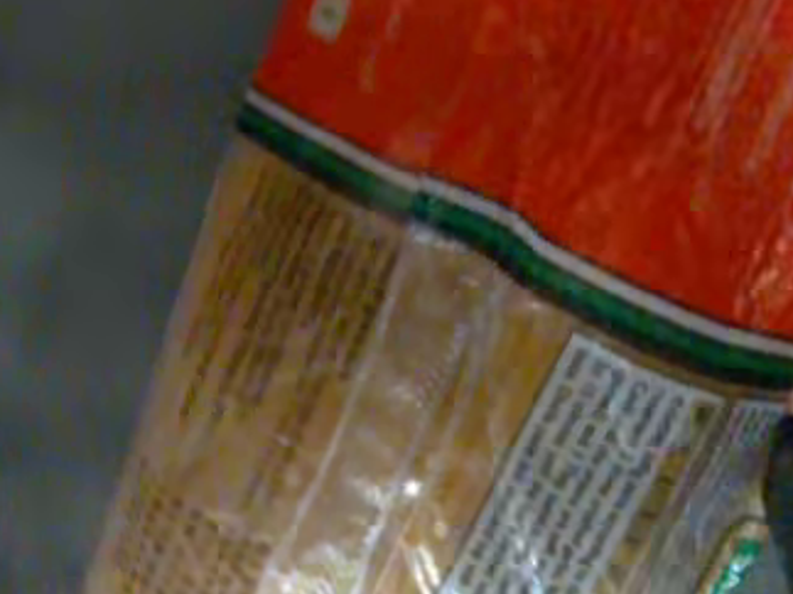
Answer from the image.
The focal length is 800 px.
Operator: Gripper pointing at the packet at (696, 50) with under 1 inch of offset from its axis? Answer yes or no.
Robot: no
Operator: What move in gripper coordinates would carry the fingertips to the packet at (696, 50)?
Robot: 38 mm right, 45 mm up, 20 mm forward
